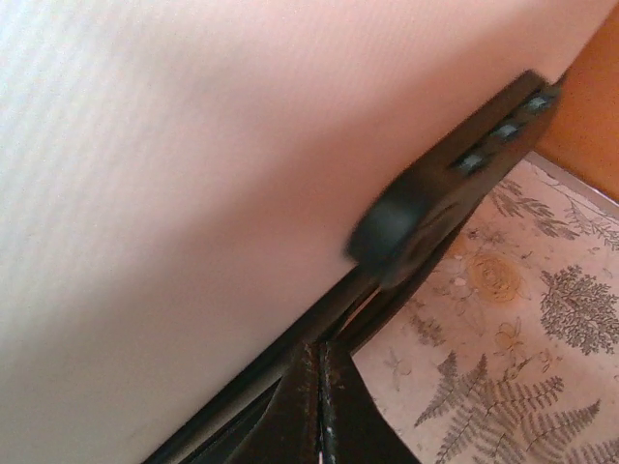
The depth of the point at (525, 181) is thirty centimetres.
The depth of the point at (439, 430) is twenty centimetres.
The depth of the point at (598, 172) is thirty-one centimetres.
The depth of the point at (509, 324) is twenty-four centimetres.
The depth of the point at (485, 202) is twenty-nine centimetres.
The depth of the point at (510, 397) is twenty-one centimetres.
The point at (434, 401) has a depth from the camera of twenty-one centimetres.
